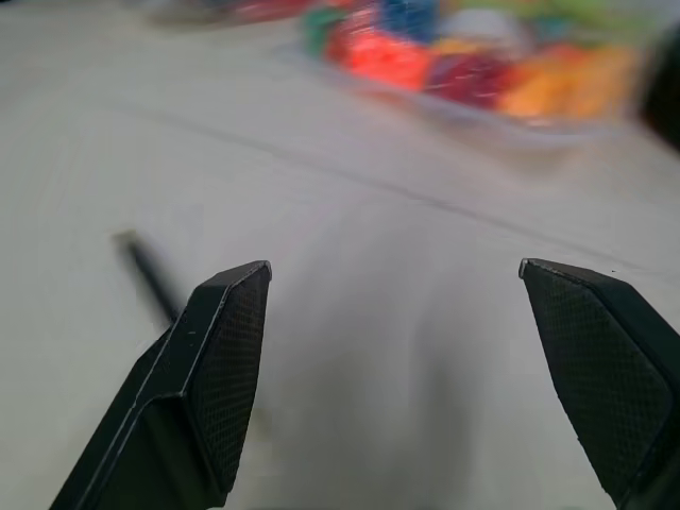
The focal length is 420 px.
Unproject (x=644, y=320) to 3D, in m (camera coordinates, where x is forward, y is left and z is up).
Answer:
(0.066, -0.049, -0.010)

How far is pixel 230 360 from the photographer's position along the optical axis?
7.2cm

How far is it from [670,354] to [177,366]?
0.071 metres

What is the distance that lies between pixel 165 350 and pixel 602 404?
0.072 metres

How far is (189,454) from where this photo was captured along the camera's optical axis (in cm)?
6.2

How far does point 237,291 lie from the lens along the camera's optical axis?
77 millimetres

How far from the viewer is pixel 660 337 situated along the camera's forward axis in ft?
0.204

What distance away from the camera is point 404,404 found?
147 millimetres

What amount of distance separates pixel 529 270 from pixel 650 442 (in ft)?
0.152

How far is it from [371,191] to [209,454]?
184 mm

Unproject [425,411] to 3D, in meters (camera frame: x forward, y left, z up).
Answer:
(0.145, -0.032, -0.054)

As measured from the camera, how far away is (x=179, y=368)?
0.061 meters

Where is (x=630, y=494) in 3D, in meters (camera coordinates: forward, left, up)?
(0.064, -0.045, -0.037)

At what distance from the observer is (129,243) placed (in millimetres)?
193

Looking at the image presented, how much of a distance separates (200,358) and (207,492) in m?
0.023

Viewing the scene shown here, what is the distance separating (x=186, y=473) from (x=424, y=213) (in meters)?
0.181

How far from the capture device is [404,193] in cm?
23.0

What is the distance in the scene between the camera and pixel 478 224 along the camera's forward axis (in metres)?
0.215
